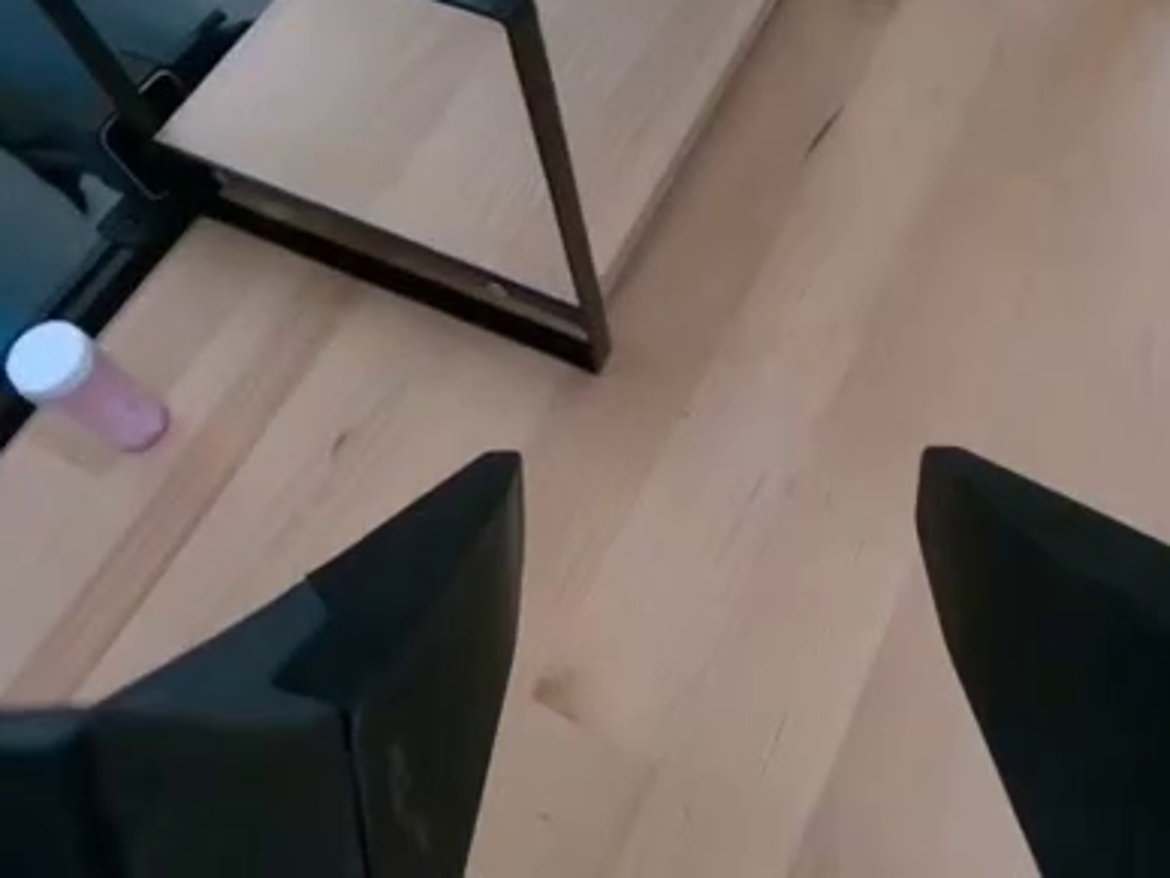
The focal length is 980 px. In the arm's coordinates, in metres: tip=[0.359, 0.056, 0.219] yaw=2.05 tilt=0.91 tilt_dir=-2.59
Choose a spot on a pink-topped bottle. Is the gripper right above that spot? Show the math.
Pink-topped bottle: pixel (64, 375)
Going straight down, the gripper lands at: (754, 768)
Offset right in the image ≈ -0.224 m
Offset up in the image ≈ 0.113 m
Image right, in the arm's axes = (cos(yaw), sin(yaw)) = (cos(2.05), sin(2.05)) = (-0.461, 0.887)
Image up, in the arm's axes = (-sin(yaw), cos(yaw)) = (-0.887, -0.461)
Move = offset right × image right + offset up × image up = -0.224 × (-0.461, 0.887) + 0.113 × (-0.887, -0.461) = (0.003, -0.251) m
New position = tip + move = (0.359, 0.056) + (0.003, -0.251) = (0.362, -0.195) m
Distance to move = √(0.003² + (-0.251)²) = 0.251 m
Lined up (within 0.02 m)? 0.251 ≥ 0.02, so no
